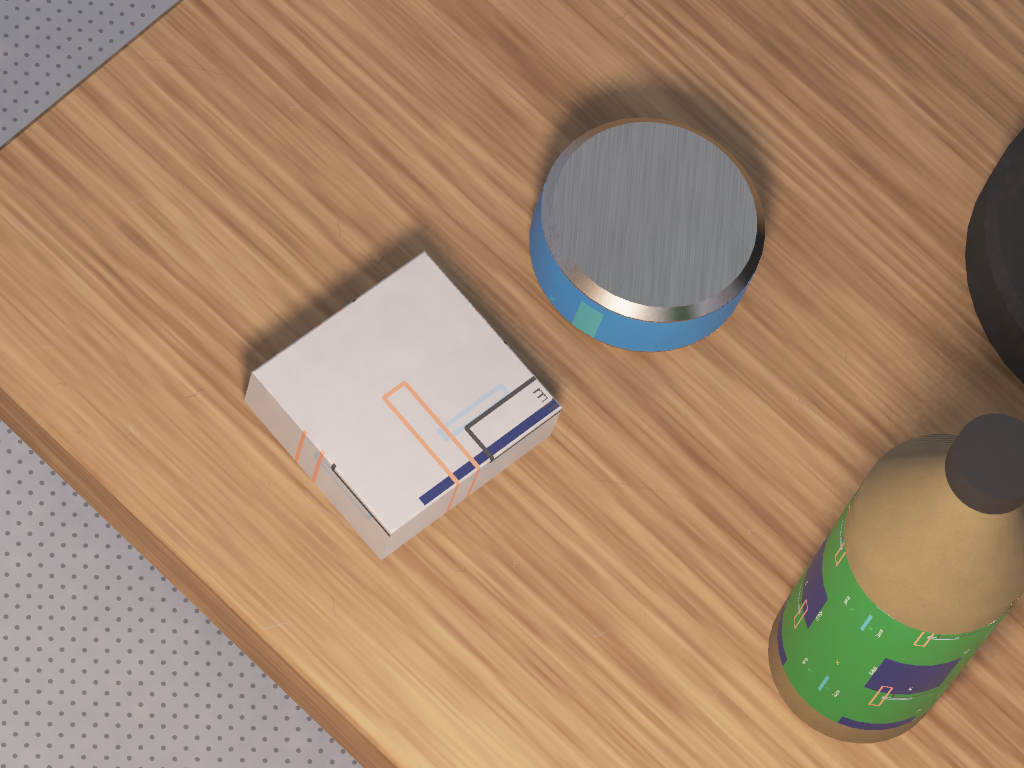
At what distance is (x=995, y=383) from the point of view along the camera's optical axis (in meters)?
1.46

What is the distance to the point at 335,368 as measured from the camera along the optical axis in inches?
54.60

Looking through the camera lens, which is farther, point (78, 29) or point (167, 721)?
point (78, 29)

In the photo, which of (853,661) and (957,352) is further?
(957,352)

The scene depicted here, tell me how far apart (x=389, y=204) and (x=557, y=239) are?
0.237ft

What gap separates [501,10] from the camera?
4.895 ft

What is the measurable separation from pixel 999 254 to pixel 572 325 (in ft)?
0.54

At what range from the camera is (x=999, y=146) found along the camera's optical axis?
1.50m

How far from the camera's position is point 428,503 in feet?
4.50

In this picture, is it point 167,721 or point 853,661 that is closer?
point 853,661

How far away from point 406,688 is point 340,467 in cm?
8.2

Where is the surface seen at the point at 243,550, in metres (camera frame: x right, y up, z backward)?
(-0.096, -0.060, -1.382)

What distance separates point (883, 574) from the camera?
1273 millimetres

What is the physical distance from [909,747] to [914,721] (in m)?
0.01

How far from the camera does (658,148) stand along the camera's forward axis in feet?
4.72

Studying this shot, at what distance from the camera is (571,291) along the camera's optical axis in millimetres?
1418

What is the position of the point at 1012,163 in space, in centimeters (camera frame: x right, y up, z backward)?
(19.0, 8.4, -146.1)
